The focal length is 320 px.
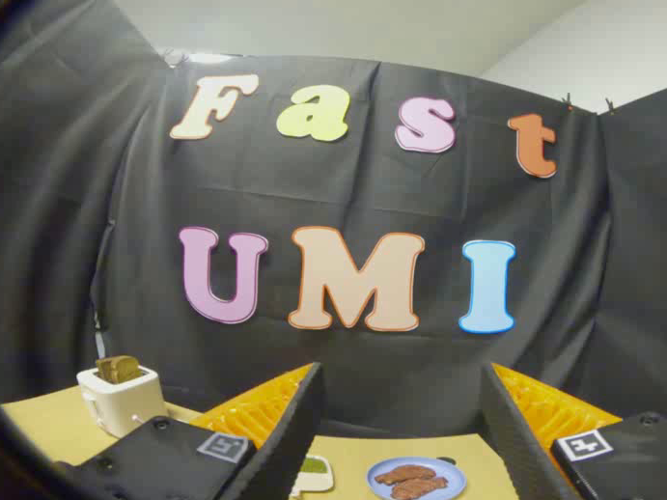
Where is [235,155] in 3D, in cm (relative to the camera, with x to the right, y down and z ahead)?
(-32.0, -32.5, 91.9)

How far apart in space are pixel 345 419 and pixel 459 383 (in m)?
0.346

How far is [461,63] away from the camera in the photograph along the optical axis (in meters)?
1.049

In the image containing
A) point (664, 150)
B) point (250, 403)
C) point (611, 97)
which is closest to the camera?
point (250, 403)

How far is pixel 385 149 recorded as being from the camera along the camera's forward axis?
2.759ft

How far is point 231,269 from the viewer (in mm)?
865

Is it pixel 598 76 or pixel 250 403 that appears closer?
pixel 250 403

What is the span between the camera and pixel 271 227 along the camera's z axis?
0.859 metres

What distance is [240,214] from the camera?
88.1 cm

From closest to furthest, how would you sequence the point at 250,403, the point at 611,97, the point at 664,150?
the point at 250,403 < the point at 664,150 < the point at 611,97

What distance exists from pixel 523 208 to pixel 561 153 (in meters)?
0.285

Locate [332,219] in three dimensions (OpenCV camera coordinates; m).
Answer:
(-0.004, -0.091, 0.831)

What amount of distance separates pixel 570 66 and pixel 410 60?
0.690 metres

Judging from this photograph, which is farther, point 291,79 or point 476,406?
point 291,79

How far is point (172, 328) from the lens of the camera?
88.1 cm

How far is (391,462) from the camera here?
1.676ft

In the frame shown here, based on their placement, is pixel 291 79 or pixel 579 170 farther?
pixel 291 79

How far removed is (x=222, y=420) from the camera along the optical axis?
0.091 meters

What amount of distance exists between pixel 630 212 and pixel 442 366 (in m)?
0.750

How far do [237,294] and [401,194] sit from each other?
54.2cm

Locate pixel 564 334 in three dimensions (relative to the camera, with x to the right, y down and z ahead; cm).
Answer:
(62.6, 28.5, 68.5)

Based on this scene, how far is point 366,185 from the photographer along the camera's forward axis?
832 mm

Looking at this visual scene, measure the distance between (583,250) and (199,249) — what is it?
3.707ft
